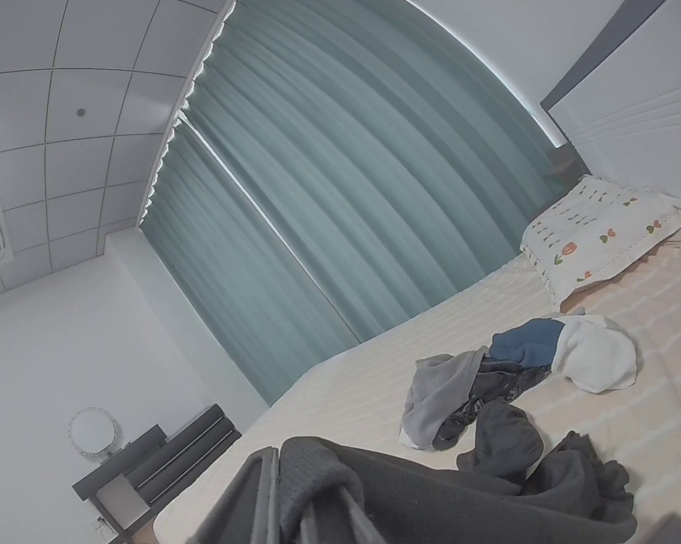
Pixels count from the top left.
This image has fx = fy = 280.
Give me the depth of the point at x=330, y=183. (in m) 1.818 metres.
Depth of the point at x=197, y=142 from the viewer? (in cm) 213.6 centimetres.
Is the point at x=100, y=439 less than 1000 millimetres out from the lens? Nope.
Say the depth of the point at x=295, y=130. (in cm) 178.1 centimetres.
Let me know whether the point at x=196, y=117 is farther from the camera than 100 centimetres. Yep.
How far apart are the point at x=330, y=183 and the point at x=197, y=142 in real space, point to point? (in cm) 132.0 centimetres.
